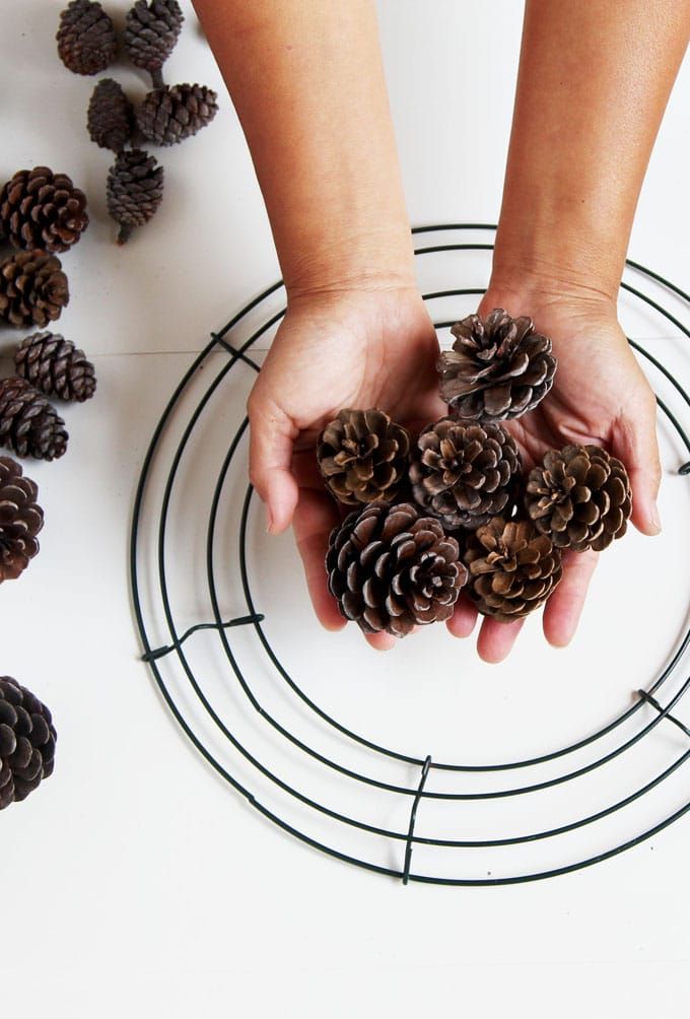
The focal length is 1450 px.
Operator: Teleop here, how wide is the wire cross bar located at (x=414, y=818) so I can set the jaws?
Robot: 3 mm
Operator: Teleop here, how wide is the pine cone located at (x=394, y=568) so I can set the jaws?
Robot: 52 mm
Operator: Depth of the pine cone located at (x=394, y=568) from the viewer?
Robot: 574 mm
